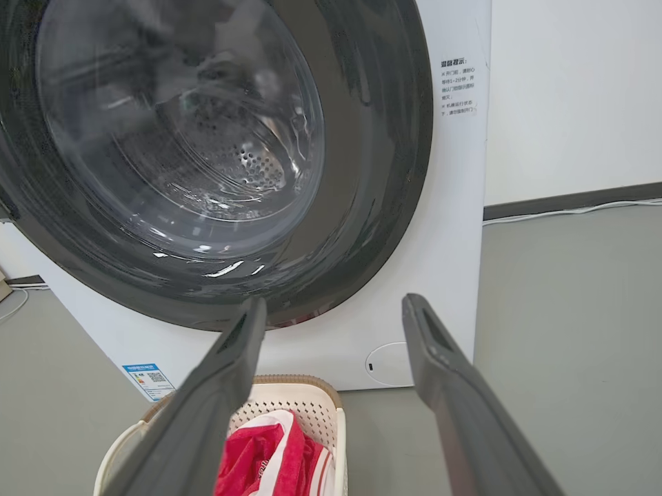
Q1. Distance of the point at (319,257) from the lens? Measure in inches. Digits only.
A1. 14.3

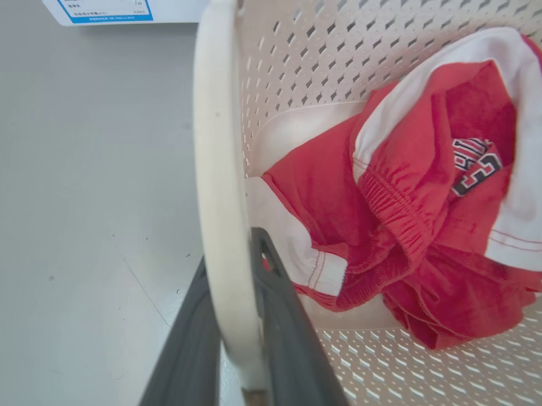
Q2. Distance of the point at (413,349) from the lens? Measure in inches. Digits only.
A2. 7.2

